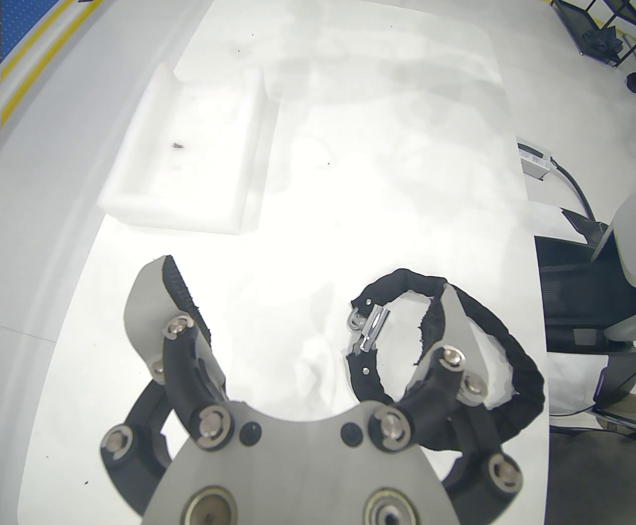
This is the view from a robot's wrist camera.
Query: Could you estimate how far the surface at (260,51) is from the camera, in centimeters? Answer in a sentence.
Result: From the viewpoint of this photo, the surface at (260,51) is 41.2 centimeters away.
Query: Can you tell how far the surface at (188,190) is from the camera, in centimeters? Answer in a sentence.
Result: Seen from the camera, the surface at (188,190) lies at a depth of 31.2 centimeters.
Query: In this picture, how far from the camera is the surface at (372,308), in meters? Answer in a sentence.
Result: The estimated depth of the surface at (372,308) from the camera is 0.273 meters.
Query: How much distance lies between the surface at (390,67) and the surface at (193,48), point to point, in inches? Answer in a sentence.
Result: The direct distance between the surface at (390,67) and the surface at (193,48) works out to 14.3 inches.
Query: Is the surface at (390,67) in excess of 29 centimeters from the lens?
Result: Yes
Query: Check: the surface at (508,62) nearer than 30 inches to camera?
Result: No
